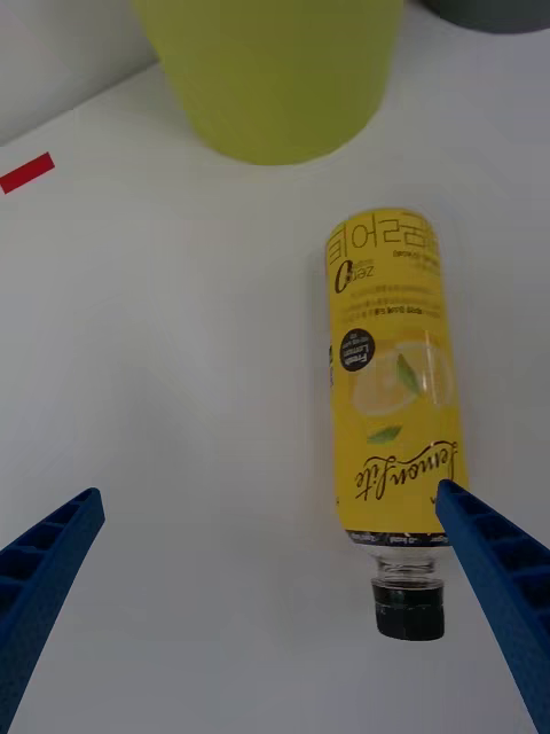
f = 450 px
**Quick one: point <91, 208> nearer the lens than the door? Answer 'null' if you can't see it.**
null

**depth of point <142, 16>
No need to be exact.**
Point <142, 16> sits about 26 cm away.

